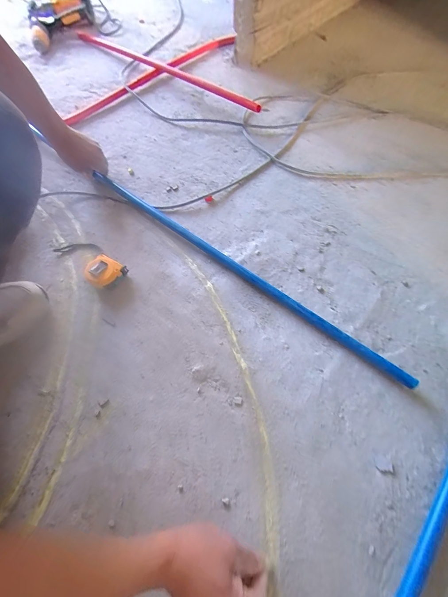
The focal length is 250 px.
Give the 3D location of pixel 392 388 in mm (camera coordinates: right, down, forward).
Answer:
(280, 149, 422)

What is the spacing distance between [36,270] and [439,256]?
2.842ft

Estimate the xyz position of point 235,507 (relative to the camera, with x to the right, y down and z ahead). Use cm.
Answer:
(1.7, 30.0, 36.5)

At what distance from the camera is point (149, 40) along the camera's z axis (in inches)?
41.73

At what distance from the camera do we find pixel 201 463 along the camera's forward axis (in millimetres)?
388

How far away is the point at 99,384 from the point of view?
439 mm

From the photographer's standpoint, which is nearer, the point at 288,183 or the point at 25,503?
the point at 25,503

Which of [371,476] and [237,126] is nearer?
[371,476]

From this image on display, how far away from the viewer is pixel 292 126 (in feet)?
2.465

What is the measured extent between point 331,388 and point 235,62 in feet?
3.908

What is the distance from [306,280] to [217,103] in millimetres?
698

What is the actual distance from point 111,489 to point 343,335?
441mm

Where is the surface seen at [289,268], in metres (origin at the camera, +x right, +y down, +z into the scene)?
(0.138, -0.063, 0.535)

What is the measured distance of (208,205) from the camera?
631mm

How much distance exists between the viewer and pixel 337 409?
16.23 inches

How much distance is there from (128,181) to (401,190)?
27.69 inches

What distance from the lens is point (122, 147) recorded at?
744 mm

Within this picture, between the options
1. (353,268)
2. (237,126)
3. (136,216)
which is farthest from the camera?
(237,126)

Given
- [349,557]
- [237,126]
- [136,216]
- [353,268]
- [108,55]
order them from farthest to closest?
[108,55], [237,126], [136,216], [353,268], [349,557]

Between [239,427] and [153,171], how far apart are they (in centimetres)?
66.2

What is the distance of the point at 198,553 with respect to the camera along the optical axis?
0.279 meters

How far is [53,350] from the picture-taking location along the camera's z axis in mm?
460

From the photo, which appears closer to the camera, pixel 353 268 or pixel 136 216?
pixel 353 268
